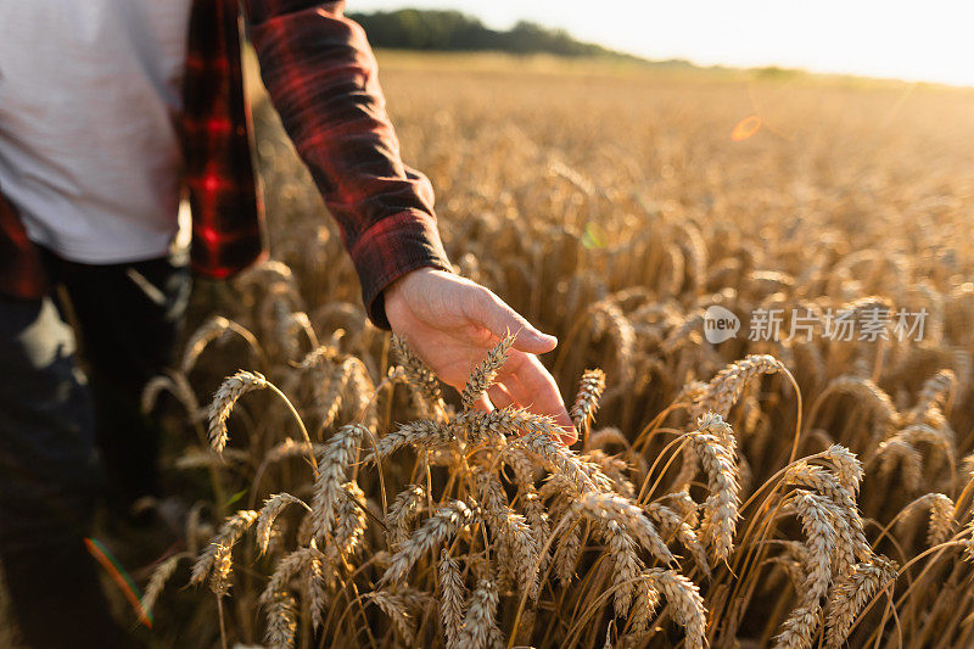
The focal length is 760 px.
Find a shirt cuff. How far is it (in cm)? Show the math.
Location: (395, 256)
Opposite edges: (362, 301), (429, 214)
Size in pixels = sqrt((429 - 362)^2 + (301 - 214)^2) = 110 px
Physical size ≈ 10.5 cm
Depth = focal length * physical size / size in pixels = 760 * 10.5 / 110 = 72.5 cm
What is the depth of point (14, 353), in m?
0.807
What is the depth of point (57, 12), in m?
0.824
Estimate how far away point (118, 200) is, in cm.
94.7
